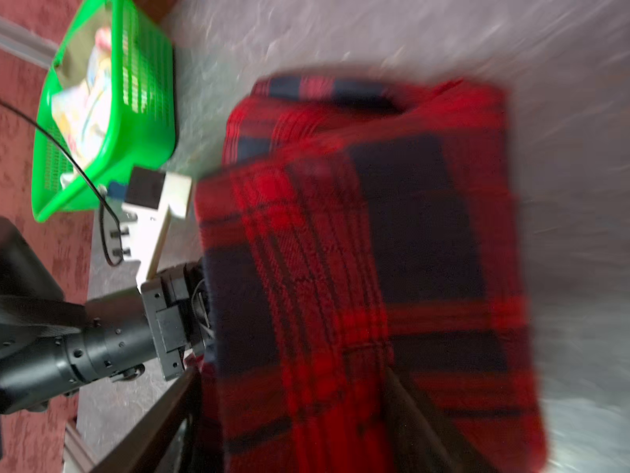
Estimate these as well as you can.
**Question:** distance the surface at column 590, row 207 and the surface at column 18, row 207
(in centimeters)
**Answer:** Looks like 79.7 cm.

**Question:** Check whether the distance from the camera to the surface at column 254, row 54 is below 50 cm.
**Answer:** yes

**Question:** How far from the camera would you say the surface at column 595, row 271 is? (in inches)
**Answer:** About 6.0 in from the camera.

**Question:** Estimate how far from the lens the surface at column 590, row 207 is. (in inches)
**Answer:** I'd say 6.1 in.

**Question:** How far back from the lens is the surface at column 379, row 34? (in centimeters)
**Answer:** Roughly 21.9 cm.

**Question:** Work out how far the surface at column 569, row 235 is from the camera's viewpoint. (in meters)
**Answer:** Its depth is about 0.157 m.

